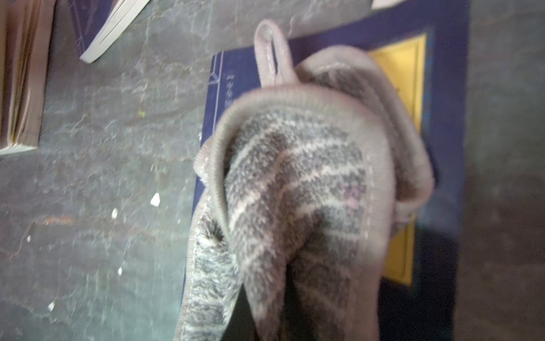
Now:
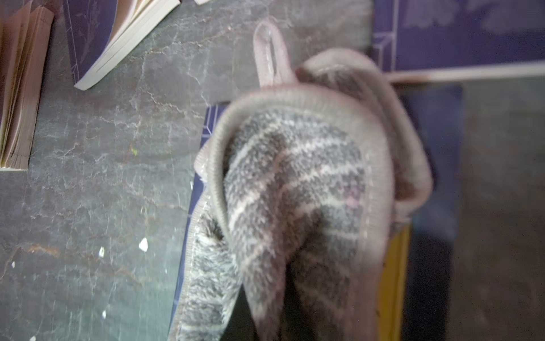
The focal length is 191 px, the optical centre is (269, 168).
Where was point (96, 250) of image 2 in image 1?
[109, 212]
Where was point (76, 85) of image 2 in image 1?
[81, 57]
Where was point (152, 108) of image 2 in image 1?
[157, 69]
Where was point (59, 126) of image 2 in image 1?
[67, 101]
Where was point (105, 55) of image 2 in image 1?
[108, 25]
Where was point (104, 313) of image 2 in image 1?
[120, 270]
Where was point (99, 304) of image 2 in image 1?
[114, 262]
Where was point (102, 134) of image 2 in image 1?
[110, 102]
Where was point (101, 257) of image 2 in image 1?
[114, 218]
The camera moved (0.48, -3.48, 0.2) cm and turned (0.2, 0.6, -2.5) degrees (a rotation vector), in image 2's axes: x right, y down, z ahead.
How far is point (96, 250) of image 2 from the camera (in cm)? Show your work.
In image 1: (109, 212)
Lens distortion: small, but non-square pixels can throw off triangulation
Depth ≈ 16.3 cm
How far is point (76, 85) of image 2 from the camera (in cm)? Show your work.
In image 1: (81, 57)
Lens distortion: small, but non-square pixels can throw off triangulation
Depth ≈ 18.5 cm
